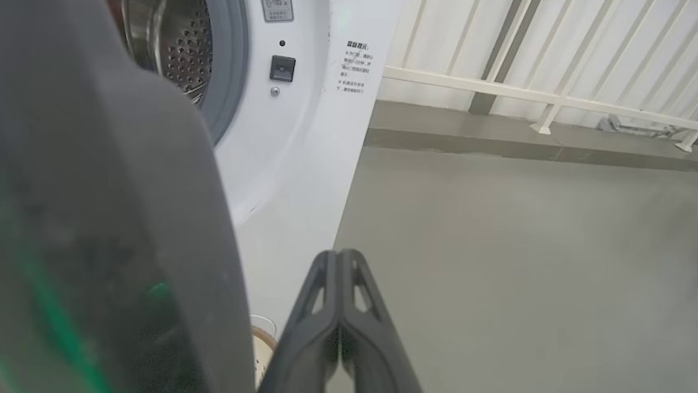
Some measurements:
**distance from camera to the spot at pixel (418,61)? Tell me briefly.**
I'd say 1.50 metres.

**What's the camera's distance to the spot at pixel (436,73)? Tell me briefly.**
Around 1.55 metres.

**For my depth test, please say which of the spot at pixel (489,30) and the spot at pixel (616,283) is the farther object. Tell me briefly.**
The spot at pixel (489,30), by depth.

**So how far away from us is the spot at pixel (649,32) in this picture? Tell me briefly.**
Roughly 1.66 metres from the viewpoint.

**the camera and the spot at pixel (359,230) less than 2 metres apart?**
yes

**Say the depth of the spot at pixel (578,230). Tell me briefly.**
The depth is 1.26 metres.

**Straight-line distance, the spot at pixel (616,283) to the spot at pixel (489,30)? Tell me briefly.**
Around 0.99 metres, point to point.

